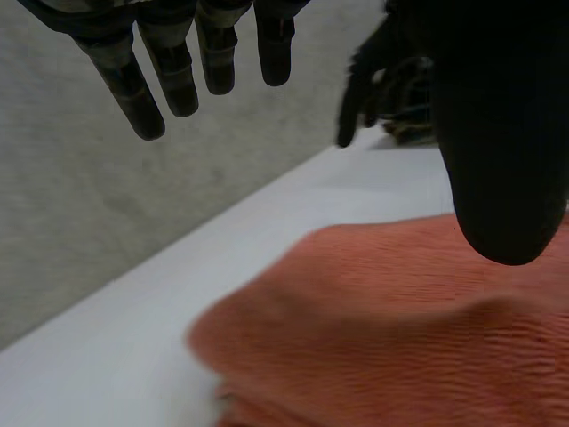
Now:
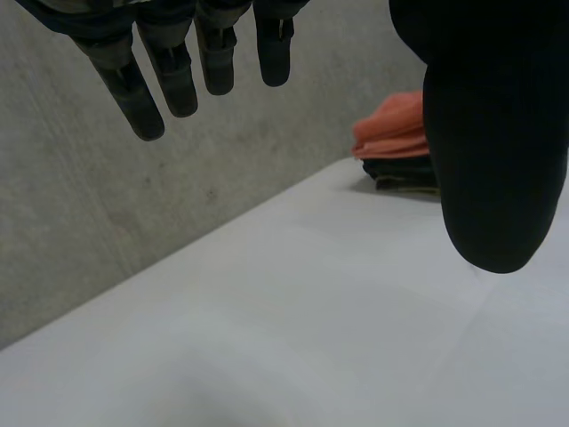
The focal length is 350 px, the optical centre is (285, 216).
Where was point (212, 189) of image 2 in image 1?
[218, 169]
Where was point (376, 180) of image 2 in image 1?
[396, 135]
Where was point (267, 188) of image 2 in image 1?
[278, 164]
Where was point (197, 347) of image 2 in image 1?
[192, 325]
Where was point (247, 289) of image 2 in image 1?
[251, 261]
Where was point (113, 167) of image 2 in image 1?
[107, 150]
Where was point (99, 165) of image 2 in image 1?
[92, 148]
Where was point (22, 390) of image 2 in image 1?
[14, 386]
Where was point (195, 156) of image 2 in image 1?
[195, 134]
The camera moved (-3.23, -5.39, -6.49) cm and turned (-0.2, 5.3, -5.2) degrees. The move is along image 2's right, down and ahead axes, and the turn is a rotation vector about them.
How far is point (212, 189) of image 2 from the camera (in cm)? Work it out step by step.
Match in image 1: (218, 169)
Lens distortion: small
With the camera's turn undone = (218, 169) rotated by (0.2, -5.3, 5.2) degrees = (188, 159)
Disparity in y = 159 - 189 = -30 px
Pixels from centre = 159 - 216 = -57 px
Depth = (focal length * move down - pixels from centre * move ahead) / disparity = (350 * (-5.39) - (-57) * (-6.49)) / (-30) = (-1886.5 - 369.93) / (-30) = -2256.43 / (-30) = 75.2 cm
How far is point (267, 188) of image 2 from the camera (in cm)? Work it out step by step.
Match in image 1: (278, 164)
Lens distortion: small
With the camera's turn undone = (278, 164) rotated by (0.2, -5.3, 5.2) degrees = (250, 161)
Disparity in y = 161 - 188 = -27 px
Pixels from centre = 161 - 216 = -55 px
Depth = (focal length * move down - pixels from centre * move ahead) / disparity = (350 * (-5.39) - (-55) * (-6.49)) / (-27) = (-1886.5 - 356.95) / (-27) = -2243.45 / (-27) = 83.1 cm
